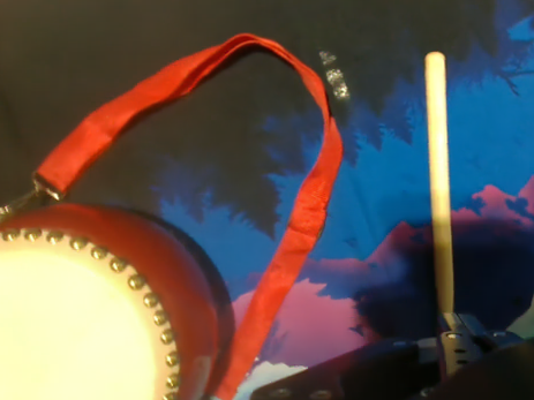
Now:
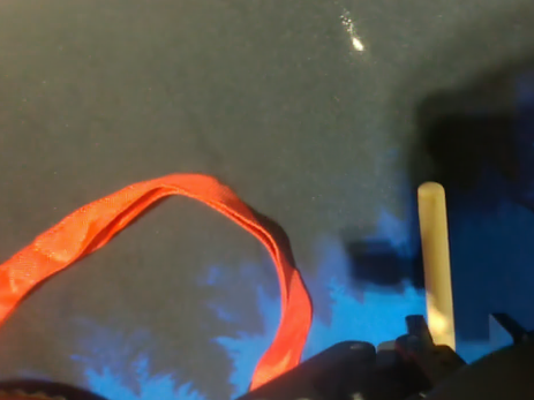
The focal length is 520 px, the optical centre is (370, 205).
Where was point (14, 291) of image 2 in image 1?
[114, 125]
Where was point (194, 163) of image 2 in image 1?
[262, 33]
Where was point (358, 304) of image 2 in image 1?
[377, 150]
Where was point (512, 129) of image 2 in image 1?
[492, 19]
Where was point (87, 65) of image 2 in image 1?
out of view
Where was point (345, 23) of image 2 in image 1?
out of view
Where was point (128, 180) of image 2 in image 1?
[212, 44]
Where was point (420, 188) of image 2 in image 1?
[427, 56]
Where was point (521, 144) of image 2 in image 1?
[499, 30]
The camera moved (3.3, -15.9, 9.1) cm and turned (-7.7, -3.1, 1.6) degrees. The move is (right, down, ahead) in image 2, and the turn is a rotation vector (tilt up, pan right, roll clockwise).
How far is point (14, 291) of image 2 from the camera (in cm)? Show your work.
In image 1: (114, 125)
Lens distortion: small
Without the rotation = (114, 125) rotated by (7.7, 3.1, -1.6) degrees = (138, 61)
Parallax in y = 61 - 291 = -230 px
Pixels from centre = 61 - 205 = -144 px
Depth = (focal length · move down - pixels from centre · move ahead) / parallax = (520 · (-15.9) - (-144) · 9.1) / (-230) = (-8268 - (-1310.4)) / (-230) = -6957.6 / (-230) = 30.3 cm
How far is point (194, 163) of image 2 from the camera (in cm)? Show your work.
In image 1: (262, 33)
Lens distortion: small
Without the rotation = (262, 33) rotated by (7.7, 3.1, -1.6) degrees = (280, -43)
Parallax in y = -43 - 163 = -206 px
Pixels from centre = -43 - 205 = -248 px
Depth = (focal length · move down - pixels from centre · move ahead) / parallax = (520 · (-15.9) - (-248) · 9.1) / (-206) = (-8268 - (-2256.8)) / (-206) = -6011.2 / (-206) = 29.2 cm
